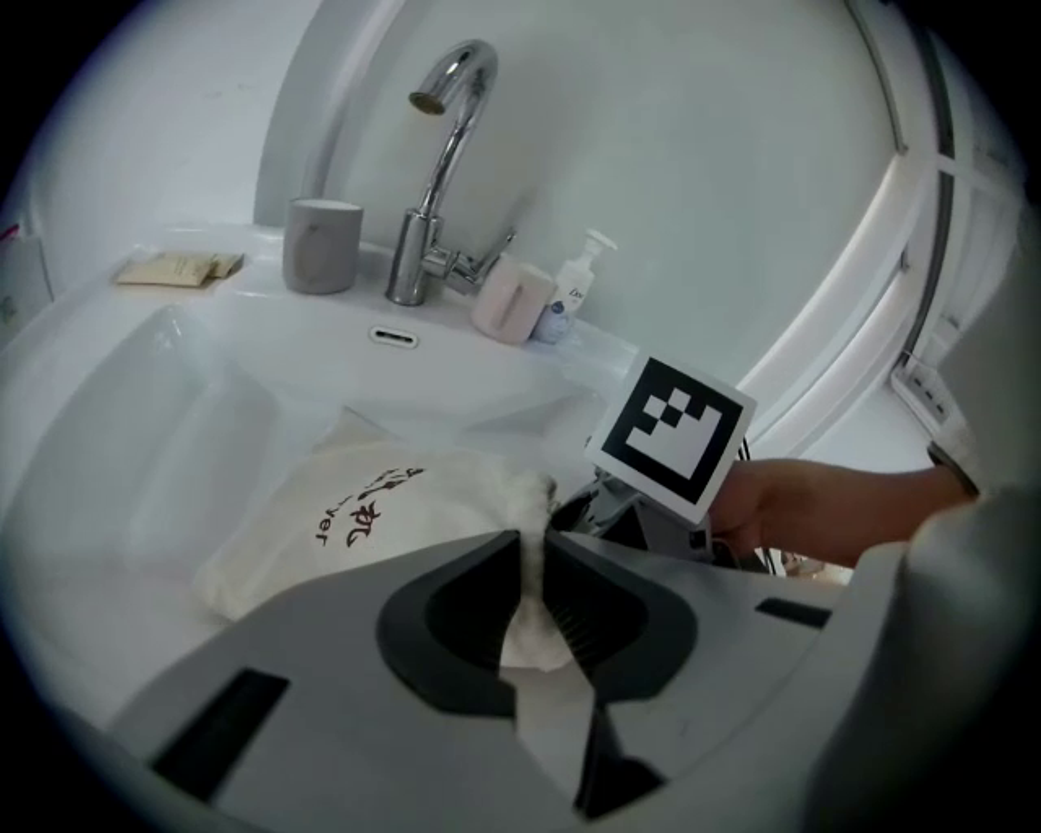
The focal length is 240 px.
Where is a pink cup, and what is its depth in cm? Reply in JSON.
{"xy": [508, 301], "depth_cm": 26.1}
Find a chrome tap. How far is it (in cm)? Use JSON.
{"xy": [410, 261], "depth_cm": 23.5}
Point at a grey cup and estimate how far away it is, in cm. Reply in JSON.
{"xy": [322, 246], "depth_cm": 17.1}
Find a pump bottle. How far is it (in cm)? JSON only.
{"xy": [570, 292], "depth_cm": 30.6}
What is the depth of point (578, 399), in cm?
37.8
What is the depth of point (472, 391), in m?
0.32
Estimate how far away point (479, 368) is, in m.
0.31
